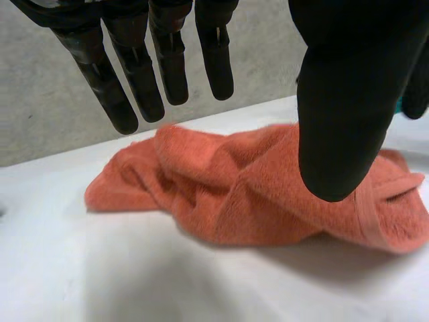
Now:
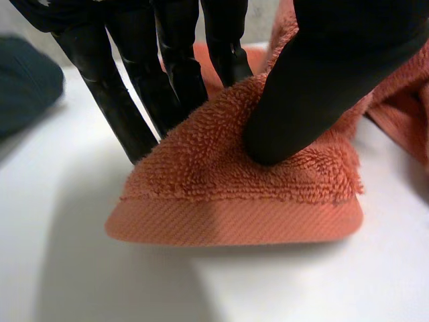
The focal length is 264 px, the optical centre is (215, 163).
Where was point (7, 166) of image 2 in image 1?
out of view
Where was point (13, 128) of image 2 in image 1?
out of view
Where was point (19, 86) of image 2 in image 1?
out of view
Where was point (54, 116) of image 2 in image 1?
out of view
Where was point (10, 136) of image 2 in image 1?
out of view
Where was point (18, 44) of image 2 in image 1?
out of view
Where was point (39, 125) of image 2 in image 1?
out of view
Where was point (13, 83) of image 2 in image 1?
out of view
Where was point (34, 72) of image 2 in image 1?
out of view
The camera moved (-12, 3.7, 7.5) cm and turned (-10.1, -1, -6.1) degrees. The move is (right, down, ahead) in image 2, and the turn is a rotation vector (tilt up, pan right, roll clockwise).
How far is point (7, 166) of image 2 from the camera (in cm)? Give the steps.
In image 1: out of view, so can't triangulate
Depth: about 18.4 cm
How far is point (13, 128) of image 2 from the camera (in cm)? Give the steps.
In image 1: out of view, so can't triangulate
Depth: about 21.2 cm
